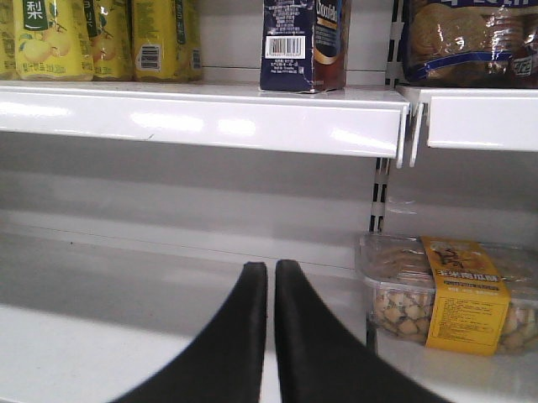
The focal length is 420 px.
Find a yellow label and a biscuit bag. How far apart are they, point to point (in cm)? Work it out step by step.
Yellow label: pixel (445, 295), depth ≈ 43.9 cm
Biscuit bag: pixel (462, 39), depth ≈ 43.0 cm
Offset in the image plane ≈ 26.5 cm
Depth offset = 43.9 - 43.0 = 0.9 cm
Straight-line distance = √(offset in the image plane² + depth offset²) = √(26.5² + 0.9²) = 26.5 cm
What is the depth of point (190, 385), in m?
0.062
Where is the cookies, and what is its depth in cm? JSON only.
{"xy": [305, 42], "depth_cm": 29.7}
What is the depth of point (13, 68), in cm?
42.4
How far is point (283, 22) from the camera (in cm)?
29.9
